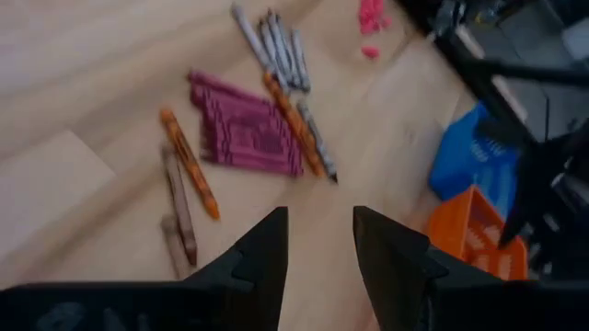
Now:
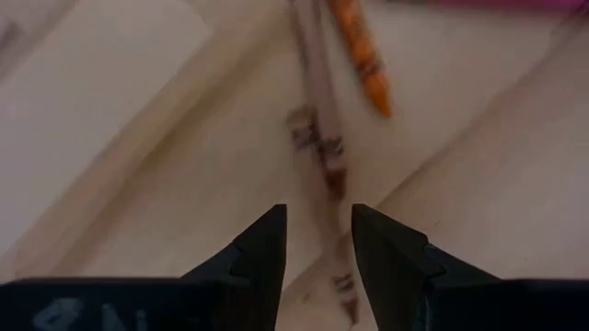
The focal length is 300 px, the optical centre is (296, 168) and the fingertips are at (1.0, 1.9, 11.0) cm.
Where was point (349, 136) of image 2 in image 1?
[197, 230]
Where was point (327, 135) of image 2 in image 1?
[186, 228]
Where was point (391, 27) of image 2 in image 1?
[213, 177]
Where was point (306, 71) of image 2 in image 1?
[172, 196]
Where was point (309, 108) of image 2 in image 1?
[175, 215]
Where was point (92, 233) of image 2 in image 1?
out of view
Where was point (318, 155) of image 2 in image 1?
[181, 240]
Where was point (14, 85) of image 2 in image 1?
out of view
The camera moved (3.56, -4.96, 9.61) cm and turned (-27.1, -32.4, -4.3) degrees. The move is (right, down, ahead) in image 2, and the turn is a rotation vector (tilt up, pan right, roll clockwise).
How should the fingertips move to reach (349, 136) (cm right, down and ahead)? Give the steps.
Match in image 1: (197, 230)
Lens distortion: small
Corrected for the turn = (197, 230) rotated by (27.1, 32.4, 4.3) degrees = (376, 80)
Parallax in y = 80 - 136 = -56 px
Pixels from centre = 80 - 168 = -88 px
Depth = (focal length × move down - pixels from centre × move ahead) / parallax = (300 × (-4.96) - (-88) × 9.61) / (-56) = (-1488 - (-845.68)) / (-56) = -642.32 / (-56) = 11.5 cm
Right of the camera = (x - centre x) × depth / focal length = (349 - 296) × 11.5 / 300 = 2.0 cm
Down from the camera = (y - centre y) × depth / focal length = (136 - 168) × 11.5 / 300 = -1.2 cm
Offset = (right, down, depth) - fingertips = (2.0, -1.2, 11.5) - (1.0, 1.9, 11.0) = (1.0, -3.1, 0.5) cm
Between the fingers? no
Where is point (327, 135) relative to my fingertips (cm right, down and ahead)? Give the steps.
Match in image 1: (186, 228)
Lens distortion: small
Corrected for the turn = (186, 228) rotated by (27.1, 32.4, 4.3) degrees = (365, 78)
Parallax in y = 78 - 135 = -57 px
Pixels from centre = 78 - 168 = -90 px
Depth = (focal length × move down - pixels from centre × move ahead) / parallax = (300 × (-4.96) - (-90) × 9.61) / (-57) = (-1488 - (-864.9)) / (-57) = -623.1 / (-57) = 10.9 cm
Right of the camera = (x - centre x) × depth / focal length = (327 - 296) × 10.9 / 300 = 1.1 cm
Down from the camera = (y - centre y) × depth / focal length = (135 - 168) × 10.9 / 300 = -1.2 cm
Offset = (right, down, depth) - fingertips = (1.1, -1.2, 10.9) - (1.0, 1.9, 11.0) = (0.1, -3.1, -0.1) cm
Between the fingers? no
